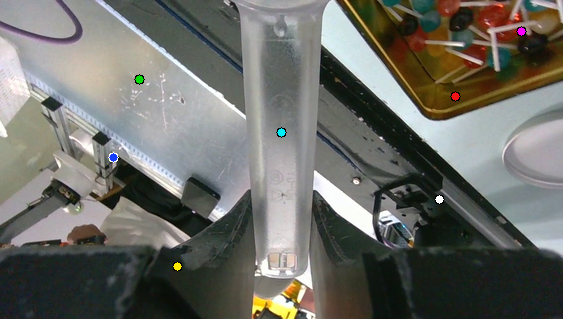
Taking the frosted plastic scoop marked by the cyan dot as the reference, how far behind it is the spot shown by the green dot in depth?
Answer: Roughly 33.2 cm
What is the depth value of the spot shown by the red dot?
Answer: Roughly 22.3 cm
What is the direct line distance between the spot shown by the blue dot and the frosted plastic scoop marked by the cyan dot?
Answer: Roughly 79.5 cm
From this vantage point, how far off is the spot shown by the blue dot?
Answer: Roughly 75.2 cm
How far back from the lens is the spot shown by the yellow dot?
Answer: Roughly 4.2 cm
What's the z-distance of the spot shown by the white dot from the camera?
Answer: Roughly 34.7 cm
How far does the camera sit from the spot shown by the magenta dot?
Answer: Roughly 18.5 cm
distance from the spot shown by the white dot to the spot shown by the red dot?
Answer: Roughly 16.7 cm
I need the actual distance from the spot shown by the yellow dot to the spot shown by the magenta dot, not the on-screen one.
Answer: Roughly 24.4 cm
